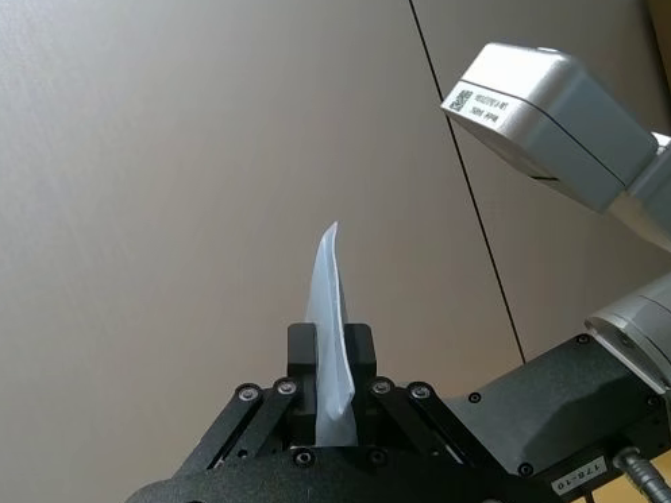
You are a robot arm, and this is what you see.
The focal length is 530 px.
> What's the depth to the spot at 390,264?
Looking through the camera, the spot at 390,264 is about 21.1 inches away.
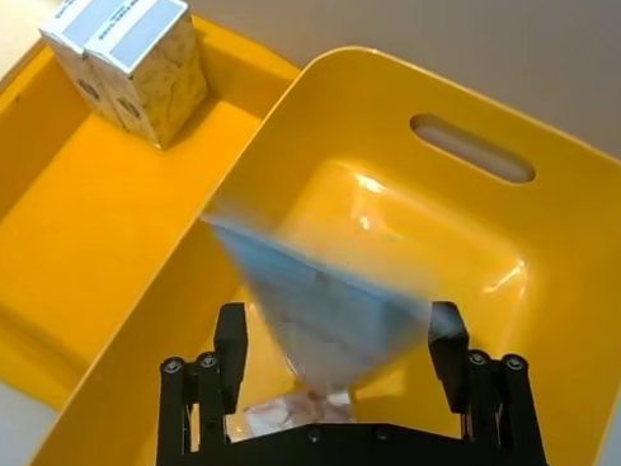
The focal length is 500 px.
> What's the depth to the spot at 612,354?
Looking through the camera, the spot at 612,354 is about 9.2 inches away.
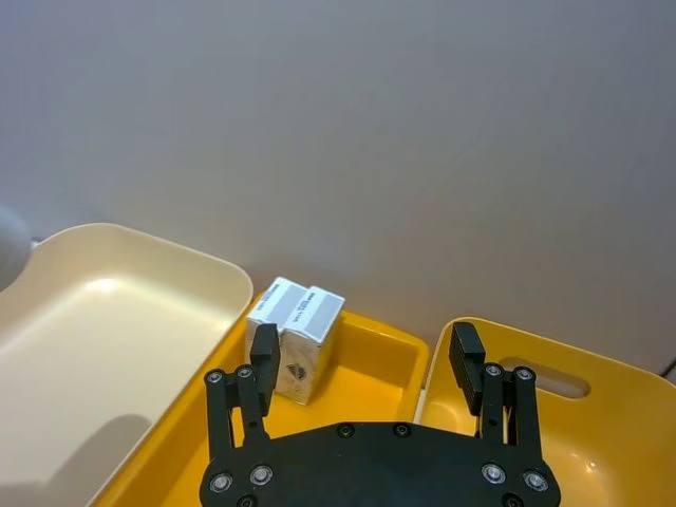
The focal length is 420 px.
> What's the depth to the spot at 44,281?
Looking through the camera, the spot at 44,281 is about 18.1 inches away.
